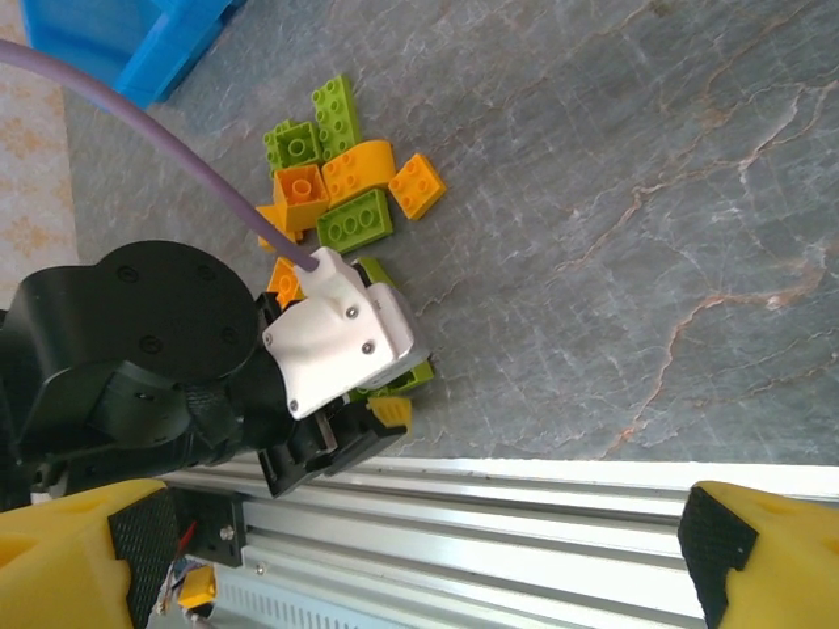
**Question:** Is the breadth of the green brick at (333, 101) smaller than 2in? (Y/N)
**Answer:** Y

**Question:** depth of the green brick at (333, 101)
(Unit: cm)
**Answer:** 37.8cm

